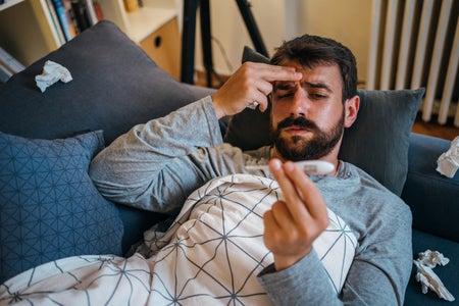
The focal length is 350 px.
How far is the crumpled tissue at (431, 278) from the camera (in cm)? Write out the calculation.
Edges: (436, 250), (443, 299)
True span: about 13.8 cm
Apparent span = sqrt((443 - 436)^2 + (299 - 250)^2) = 49 px
Depth = focal length * true span / apparent span = 350 * 13.8 / 49 = 98.6 cm
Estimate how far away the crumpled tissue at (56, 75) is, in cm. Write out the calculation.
Edges: (35, 83), (69, 70)
True span: about 11.2 cm
Apparent span = sqrt((69 - 35)^2 + (83 - 70)^2) = 36 px
Depth = focal length * true span / apparent span = 350 * 11.2 / 36 = 108.9 cm
